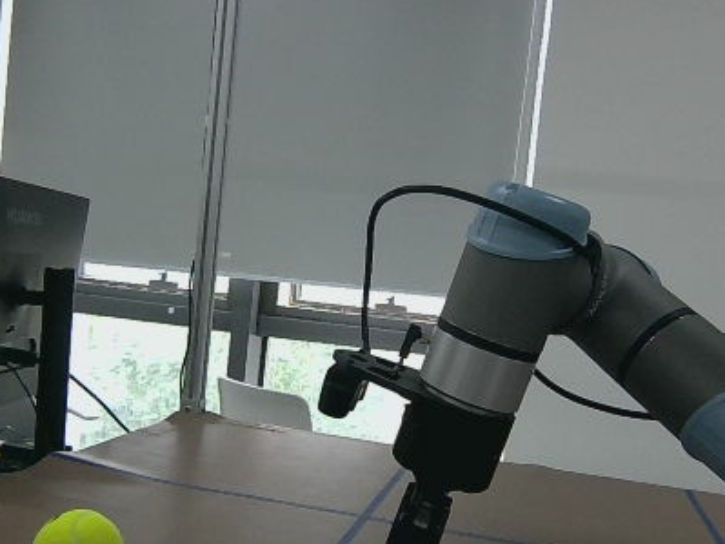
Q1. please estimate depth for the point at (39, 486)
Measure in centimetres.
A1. about 90.9 centimetres

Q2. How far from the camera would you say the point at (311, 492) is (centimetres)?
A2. about 100.8 centimetres

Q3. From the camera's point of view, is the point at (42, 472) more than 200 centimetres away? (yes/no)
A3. no

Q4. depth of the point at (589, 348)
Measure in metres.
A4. about 0.617 metres

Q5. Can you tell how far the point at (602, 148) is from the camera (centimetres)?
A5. about 241.3 centimetres

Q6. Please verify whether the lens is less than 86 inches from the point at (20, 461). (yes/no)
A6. yes

